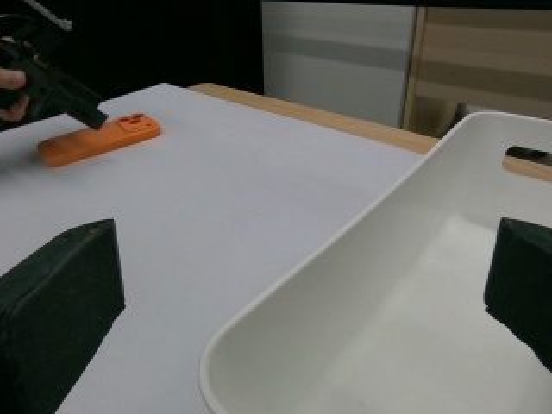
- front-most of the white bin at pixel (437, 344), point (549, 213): The white bin at pixel (437, 344)
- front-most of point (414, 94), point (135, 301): Point (135, 301)
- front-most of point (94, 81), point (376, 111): Point (94, 81)
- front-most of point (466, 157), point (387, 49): Point (466, 157)
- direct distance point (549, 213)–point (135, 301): 12 inches
